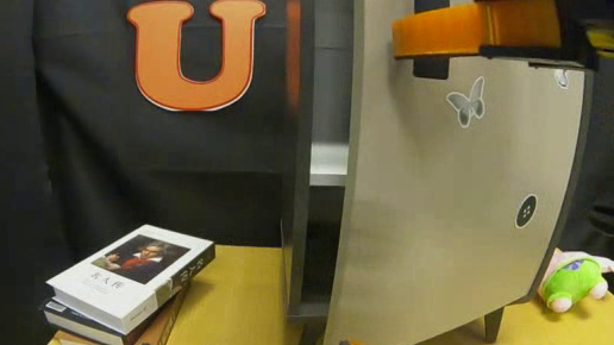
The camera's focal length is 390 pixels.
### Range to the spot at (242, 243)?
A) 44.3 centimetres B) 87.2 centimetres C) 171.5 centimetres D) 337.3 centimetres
B

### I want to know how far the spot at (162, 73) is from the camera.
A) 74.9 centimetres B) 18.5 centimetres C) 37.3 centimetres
A

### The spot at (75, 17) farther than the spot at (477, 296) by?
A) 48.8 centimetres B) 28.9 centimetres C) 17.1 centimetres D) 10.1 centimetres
B

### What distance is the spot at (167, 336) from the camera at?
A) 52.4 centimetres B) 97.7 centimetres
A

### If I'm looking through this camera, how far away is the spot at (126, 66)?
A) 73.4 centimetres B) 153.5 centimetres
A

